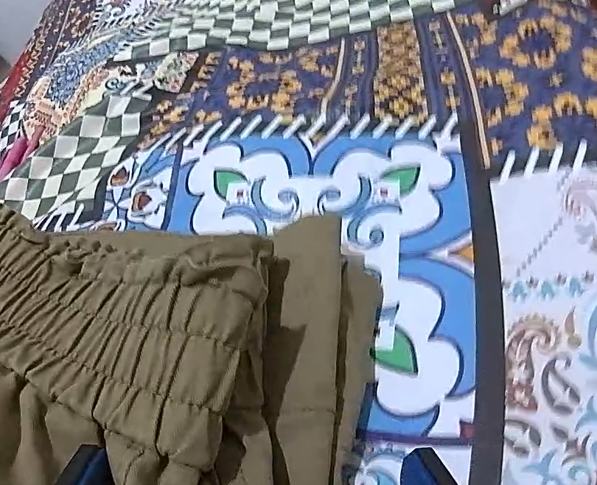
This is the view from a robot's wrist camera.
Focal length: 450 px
Tell me how far into the scene the spot at pixel (231, 321) sits, measured from the camera. [mm] Answer in JSON. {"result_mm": 106}
Is the waistband near (91, 310) in excess of 59 mm from the lens? Answer in JSON. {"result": true}
Guess how far the spot at pixel (503, 422) is from the lens. [mm] Answer in JSON. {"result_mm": 115}
Does this frame include the olive pants? Answer in JSON. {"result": true}
